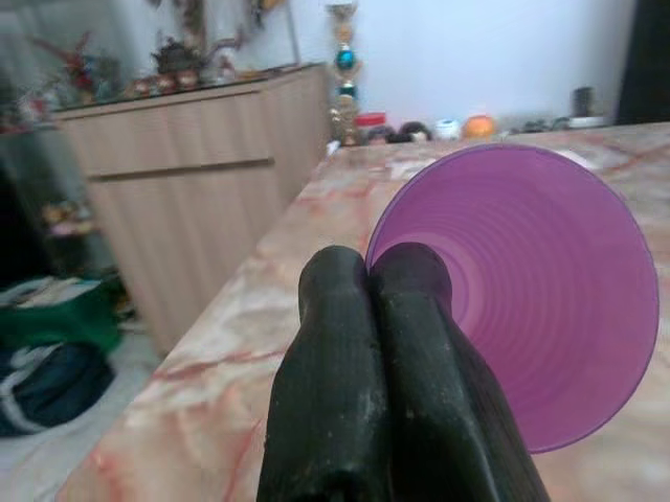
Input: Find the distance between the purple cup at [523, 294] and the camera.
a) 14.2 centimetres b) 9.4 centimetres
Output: a
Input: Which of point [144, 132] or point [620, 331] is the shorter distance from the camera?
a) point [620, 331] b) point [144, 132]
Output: a
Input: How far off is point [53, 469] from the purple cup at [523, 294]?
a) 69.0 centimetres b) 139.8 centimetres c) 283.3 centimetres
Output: b
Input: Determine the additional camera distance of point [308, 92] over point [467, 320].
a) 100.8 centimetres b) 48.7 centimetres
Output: a
